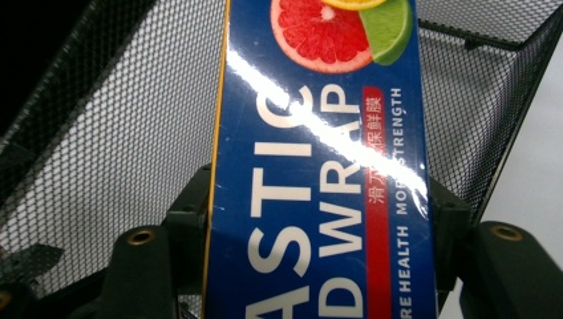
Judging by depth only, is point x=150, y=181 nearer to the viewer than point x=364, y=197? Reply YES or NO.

NO

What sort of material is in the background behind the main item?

Black mesh

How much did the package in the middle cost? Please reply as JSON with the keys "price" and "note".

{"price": null, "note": "The photo doesn't show what it cost, so I can't tell."}

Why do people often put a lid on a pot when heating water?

A lid traps heat and steam, so the water boils sooner and uses less energy.

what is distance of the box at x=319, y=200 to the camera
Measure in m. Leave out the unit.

0.07

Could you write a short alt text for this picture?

A gripper holds a blue box with white lettering and pictures of citrus fruit, in front of black mesh.

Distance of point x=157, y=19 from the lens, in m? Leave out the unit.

0.33

